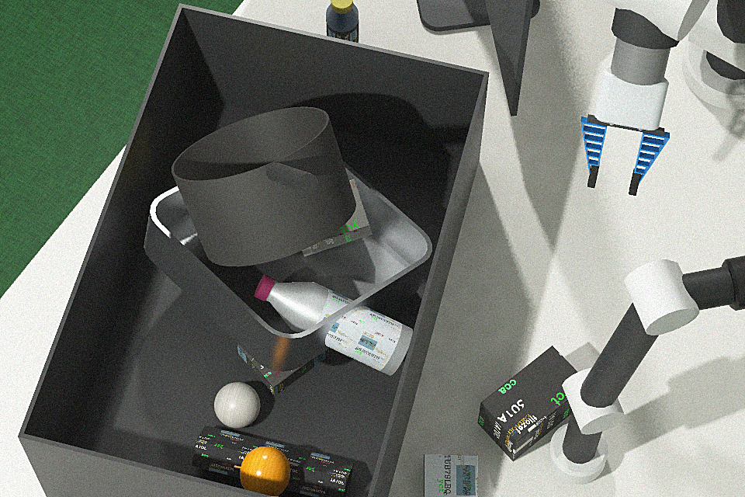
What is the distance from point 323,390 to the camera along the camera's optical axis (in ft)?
7.486

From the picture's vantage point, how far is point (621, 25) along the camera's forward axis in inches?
80.67

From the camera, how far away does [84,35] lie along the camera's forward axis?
3.460 meters

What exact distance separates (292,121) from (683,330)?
566 millimetres

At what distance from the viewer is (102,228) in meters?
2.153

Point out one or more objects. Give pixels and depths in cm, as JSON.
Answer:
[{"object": "box", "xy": [303, 463], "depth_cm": 218.7}, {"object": "ball", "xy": [237, 404], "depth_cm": 221.4}]

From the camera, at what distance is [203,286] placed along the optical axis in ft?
7.160

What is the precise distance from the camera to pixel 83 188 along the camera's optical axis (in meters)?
3.311

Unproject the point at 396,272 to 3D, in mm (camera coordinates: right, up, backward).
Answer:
(30, -31, -2312)

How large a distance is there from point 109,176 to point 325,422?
1.499 feet

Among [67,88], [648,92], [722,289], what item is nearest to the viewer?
[722,289]

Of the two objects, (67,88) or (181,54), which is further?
(67,88)

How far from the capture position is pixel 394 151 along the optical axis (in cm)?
243.8

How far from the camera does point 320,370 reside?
90.30 inches

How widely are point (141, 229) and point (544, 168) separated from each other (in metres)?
0.541

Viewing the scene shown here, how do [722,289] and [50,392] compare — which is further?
[50,392]

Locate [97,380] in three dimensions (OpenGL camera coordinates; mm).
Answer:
(-347, -166, -2287)

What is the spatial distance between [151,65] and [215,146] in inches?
47.63
